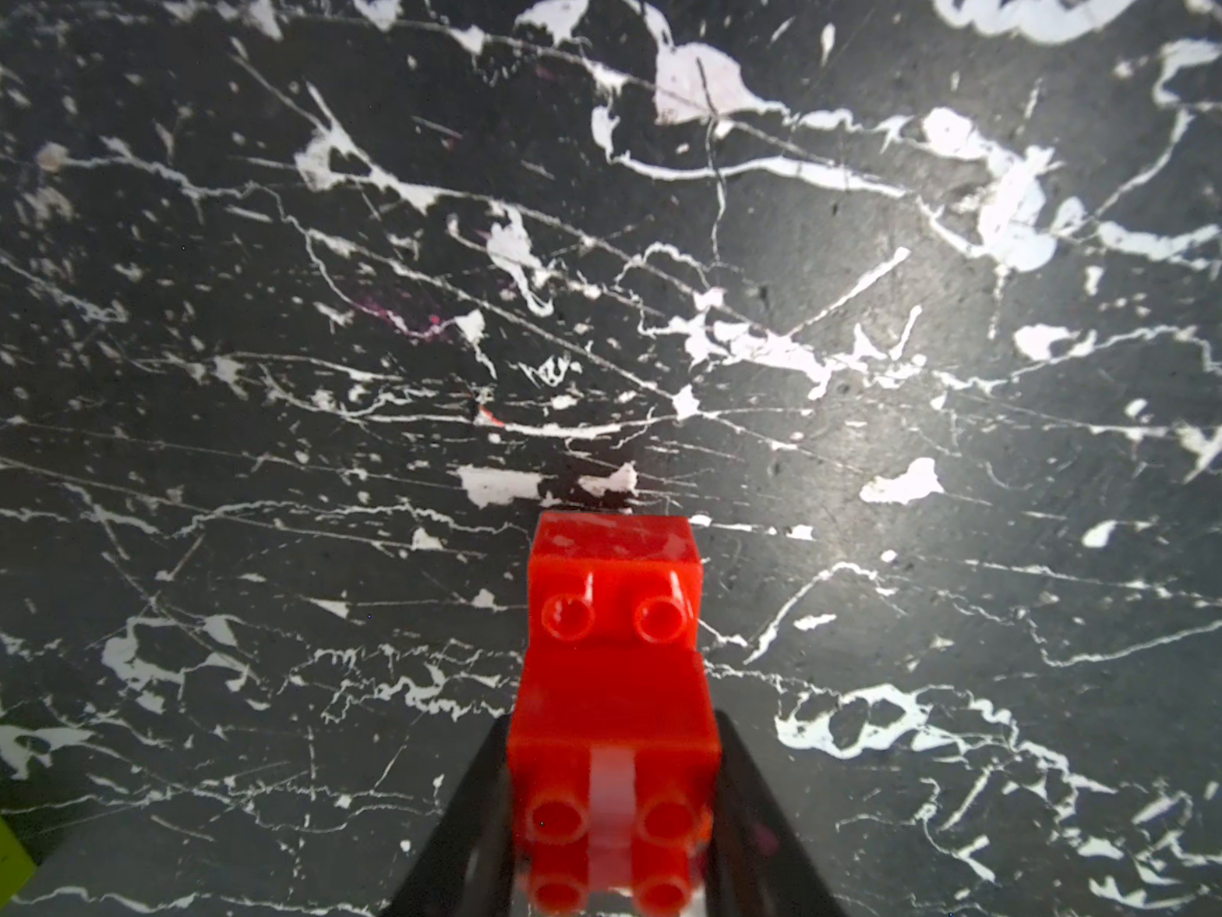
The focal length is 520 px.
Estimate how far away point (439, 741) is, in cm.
14.4
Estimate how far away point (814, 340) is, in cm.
11.1
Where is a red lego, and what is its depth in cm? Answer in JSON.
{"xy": [612, 747], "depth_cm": 7.2}
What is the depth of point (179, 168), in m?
0.099
